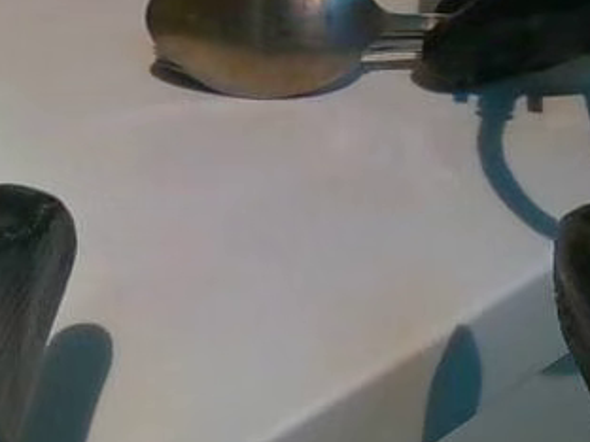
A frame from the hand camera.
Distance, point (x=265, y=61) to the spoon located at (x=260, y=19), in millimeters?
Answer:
Somewhere around 12 mm.
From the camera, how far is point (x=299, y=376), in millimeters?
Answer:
Maybe 147 mm.
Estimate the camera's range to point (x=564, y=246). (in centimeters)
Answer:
That's 10.2 cm.
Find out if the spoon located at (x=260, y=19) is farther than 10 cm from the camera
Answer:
yes
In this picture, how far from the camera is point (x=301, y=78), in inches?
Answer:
I'd say 8.5 in.
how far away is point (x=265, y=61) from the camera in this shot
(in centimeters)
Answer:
Around 21.5 cm.
